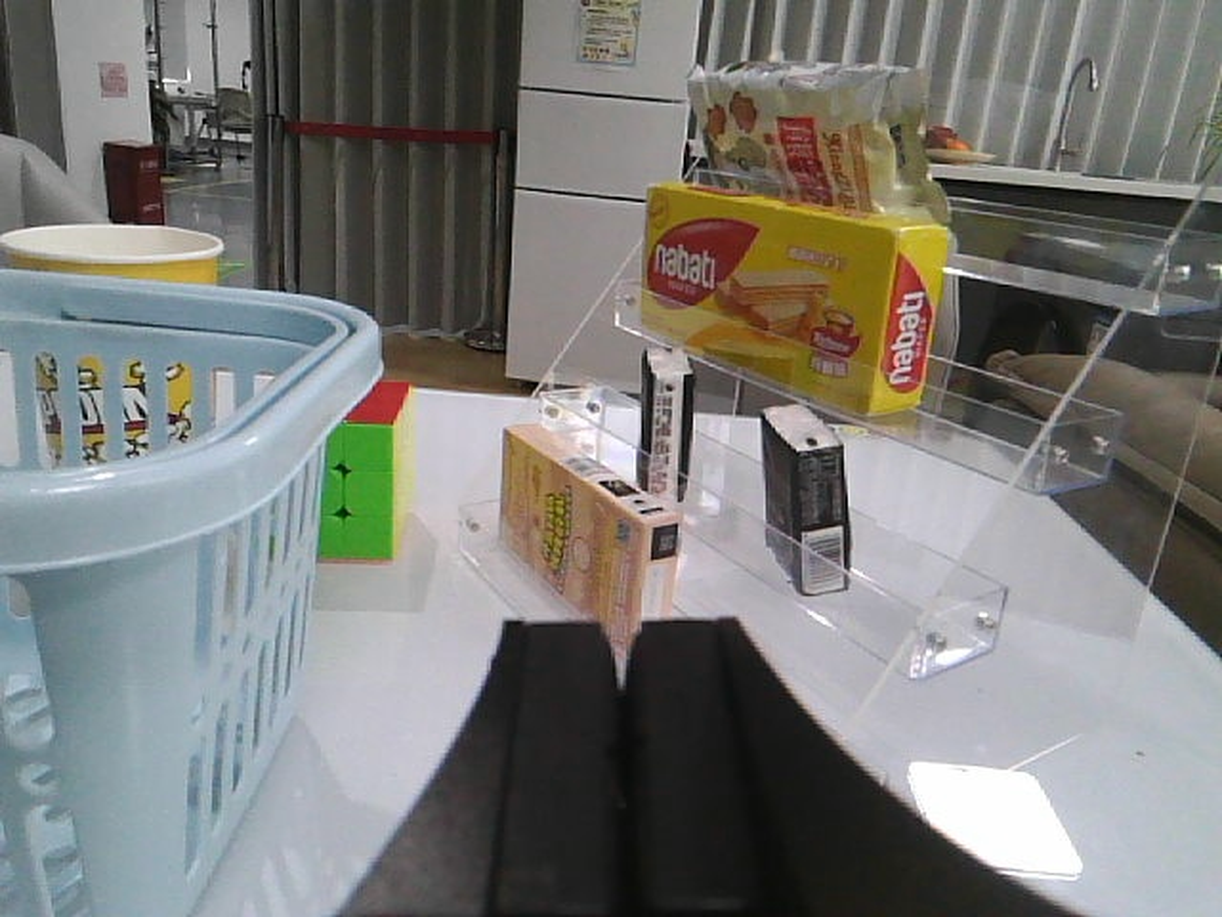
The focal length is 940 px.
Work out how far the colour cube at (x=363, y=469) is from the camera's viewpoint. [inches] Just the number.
21.8
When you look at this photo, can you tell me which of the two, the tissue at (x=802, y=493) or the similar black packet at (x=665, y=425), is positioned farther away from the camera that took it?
similar black packet
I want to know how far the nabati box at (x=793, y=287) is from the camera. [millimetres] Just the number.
478
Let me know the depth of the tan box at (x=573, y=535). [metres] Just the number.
0.513
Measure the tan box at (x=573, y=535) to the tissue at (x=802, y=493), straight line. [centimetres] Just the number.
15.3
